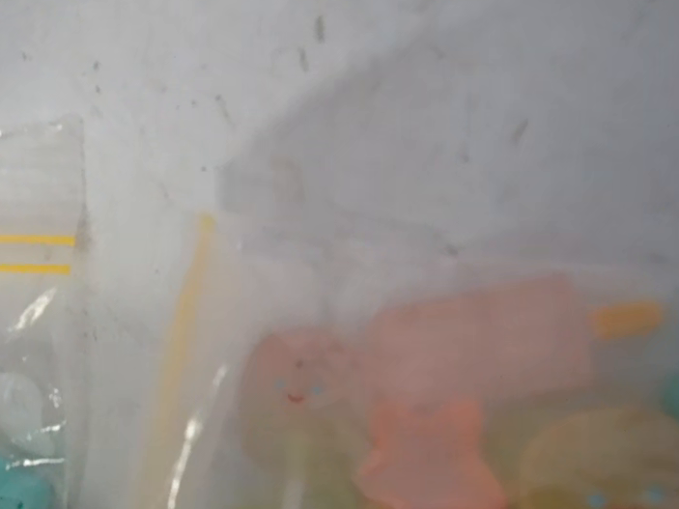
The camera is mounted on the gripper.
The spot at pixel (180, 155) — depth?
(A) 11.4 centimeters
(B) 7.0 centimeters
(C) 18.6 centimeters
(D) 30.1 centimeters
A
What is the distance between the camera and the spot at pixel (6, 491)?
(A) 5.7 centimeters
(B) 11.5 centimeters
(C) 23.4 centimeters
B
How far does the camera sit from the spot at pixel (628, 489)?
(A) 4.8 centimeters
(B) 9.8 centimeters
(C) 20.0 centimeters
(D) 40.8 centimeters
B
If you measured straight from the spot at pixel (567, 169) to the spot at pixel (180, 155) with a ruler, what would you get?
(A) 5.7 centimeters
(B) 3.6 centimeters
A
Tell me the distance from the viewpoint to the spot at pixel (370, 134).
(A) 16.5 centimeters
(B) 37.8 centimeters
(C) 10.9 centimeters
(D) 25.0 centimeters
C
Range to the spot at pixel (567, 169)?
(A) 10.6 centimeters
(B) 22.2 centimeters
A
